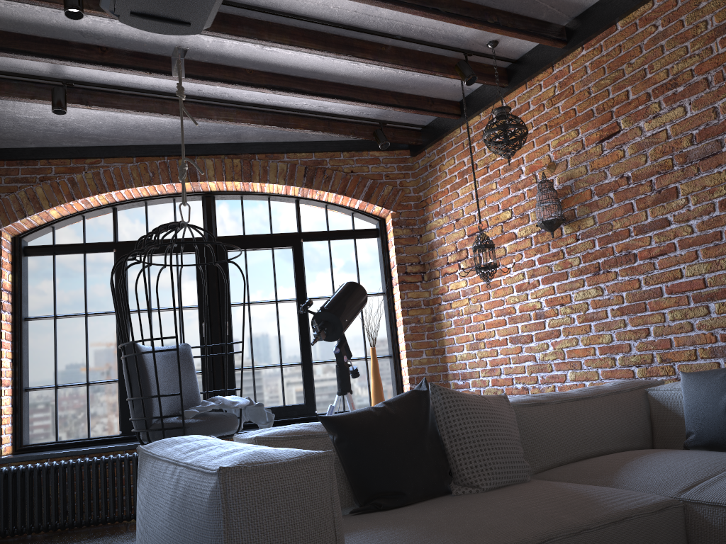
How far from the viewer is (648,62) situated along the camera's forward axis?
3247 millimetres

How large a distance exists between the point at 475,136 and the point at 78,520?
371 cm

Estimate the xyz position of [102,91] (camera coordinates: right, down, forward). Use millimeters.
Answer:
(-1616, -1149, 3900)

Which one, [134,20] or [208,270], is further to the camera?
[208,270]

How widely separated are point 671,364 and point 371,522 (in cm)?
205

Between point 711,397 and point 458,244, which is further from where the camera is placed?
point 458,244

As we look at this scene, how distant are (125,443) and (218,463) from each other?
3524mm

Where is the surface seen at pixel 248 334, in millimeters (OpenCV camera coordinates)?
(-7650, 3919, 42005)

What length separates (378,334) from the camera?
42.5 meters

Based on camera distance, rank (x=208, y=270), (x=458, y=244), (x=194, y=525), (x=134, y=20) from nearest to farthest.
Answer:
(x=194, y=525), (x=134, y=20), (x=458, y=244), (x=208, y=270)

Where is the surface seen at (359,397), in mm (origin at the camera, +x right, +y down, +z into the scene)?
(-213, 8116, 41909)

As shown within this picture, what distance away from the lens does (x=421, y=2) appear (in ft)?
10.5

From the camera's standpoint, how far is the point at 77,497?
407 centimetres

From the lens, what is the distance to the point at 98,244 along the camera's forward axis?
16.1 feet

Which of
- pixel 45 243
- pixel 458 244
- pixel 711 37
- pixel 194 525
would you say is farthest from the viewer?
pixel 45 243

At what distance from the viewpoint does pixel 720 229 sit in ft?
9.58

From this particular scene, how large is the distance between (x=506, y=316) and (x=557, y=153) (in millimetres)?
1120

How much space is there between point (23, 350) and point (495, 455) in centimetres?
389

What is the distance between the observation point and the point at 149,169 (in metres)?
4.77

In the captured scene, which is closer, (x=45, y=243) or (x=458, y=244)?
(x=458, y=244)

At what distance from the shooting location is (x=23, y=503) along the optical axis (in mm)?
4081

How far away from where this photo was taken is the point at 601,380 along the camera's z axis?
11.6 feet

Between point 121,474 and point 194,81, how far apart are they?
2.59 m
